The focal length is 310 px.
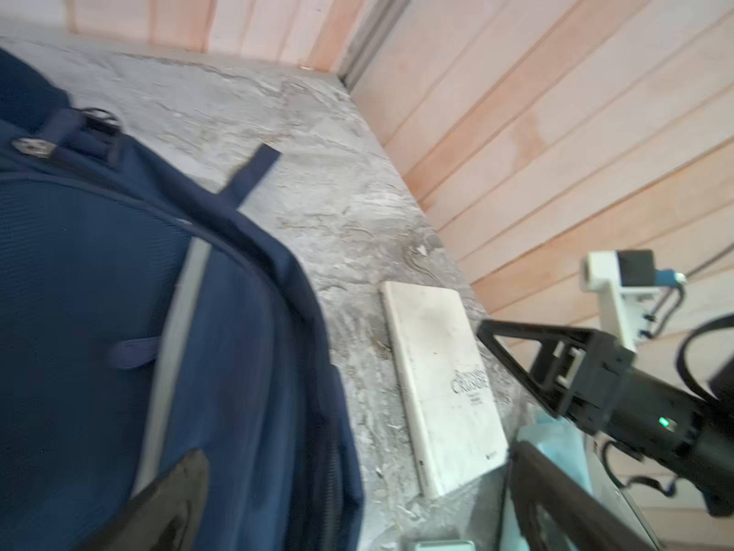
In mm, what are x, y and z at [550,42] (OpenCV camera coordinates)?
(257, -306, 449)

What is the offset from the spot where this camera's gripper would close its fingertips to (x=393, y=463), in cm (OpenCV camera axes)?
(2.9, 11.9, 20.5)

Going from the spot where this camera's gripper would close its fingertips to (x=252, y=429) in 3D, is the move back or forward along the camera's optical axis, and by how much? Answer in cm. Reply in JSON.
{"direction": "forward", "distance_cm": 7.7}

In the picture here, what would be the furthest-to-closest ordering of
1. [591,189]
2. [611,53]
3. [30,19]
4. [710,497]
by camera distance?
1. [591,189]
2. [611,53]
3. [30,19]
4. [710,497]

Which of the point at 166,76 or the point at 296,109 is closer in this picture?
the point at 166,76

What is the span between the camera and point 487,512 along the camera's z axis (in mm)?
348

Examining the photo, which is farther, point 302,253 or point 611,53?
point 611,53

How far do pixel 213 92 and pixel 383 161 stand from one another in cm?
27.3

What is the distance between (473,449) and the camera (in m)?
0.349

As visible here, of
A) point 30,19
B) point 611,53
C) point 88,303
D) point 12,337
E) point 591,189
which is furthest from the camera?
point 591,189

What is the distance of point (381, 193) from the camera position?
0.486m

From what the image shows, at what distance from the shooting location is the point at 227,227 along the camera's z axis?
0.761 feet

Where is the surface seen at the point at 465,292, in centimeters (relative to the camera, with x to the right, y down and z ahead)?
(16.5, 2.8, 52.2)

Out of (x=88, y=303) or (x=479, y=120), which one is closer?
(x=88, y=303)

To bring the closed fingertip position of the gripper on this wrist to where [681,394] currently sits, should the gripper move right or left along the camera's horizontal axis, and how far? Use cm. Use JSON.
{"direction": "right", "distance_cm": 23.7}

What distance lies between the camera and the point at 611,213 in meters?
0.475

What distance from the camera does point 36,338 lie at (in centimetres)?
14.3

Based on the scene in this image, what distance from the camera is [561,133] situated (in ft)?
1.563

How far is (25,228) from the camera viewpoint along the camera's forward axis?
0.155 metres

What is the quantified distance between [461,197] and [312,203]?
0.325 meters

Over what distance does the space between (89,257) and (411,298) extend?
0.313 meters

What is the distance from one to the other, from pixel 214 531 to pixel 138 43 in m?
0.438

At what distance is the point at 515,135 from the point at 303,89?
0.344 meters

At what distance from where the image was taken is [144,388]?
16.1 cm

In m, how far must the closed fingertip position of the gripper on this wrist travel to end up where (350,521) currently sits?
0.128

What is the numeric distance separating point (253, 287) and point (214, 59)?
1.105 ft

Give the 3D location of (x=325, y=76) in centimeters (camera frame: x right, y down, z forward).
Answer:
(-7.3, -32.3, 54.1)
